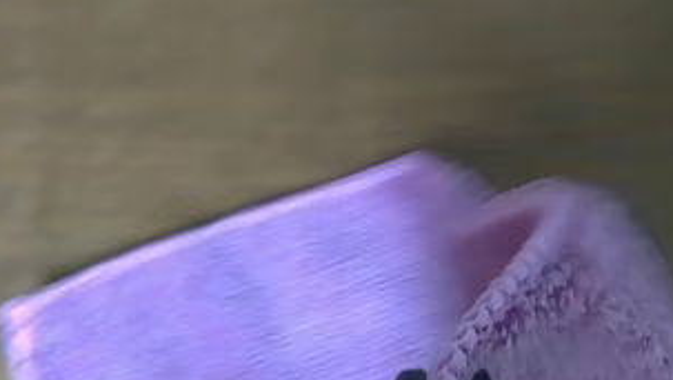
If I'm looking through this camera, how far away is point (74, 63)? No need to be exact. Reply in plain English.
The depth is 0.23 metres.

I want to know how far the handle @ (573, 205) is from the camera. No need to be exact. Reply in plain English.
I can't see the handle here.

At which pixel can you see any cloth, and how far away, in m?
(227, 365), 0.21 metres

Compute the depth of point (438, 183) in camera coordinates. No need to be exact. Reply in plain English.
Approximately 0.22 metres.

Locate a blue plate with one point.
This image doesn't seem to have a blue plate in it.

